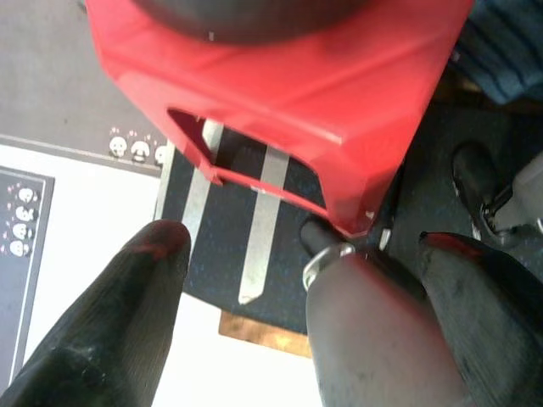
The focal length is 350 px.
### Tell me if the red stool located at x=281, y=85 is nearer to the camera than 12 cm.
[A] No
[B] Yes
A

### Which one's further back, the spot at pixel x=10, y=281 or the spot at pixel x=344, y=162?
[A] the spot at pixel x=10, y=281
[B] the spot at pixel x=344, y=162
A

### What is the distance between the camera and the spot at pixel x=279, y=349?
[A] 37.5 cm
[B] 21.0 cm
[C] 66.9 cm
C

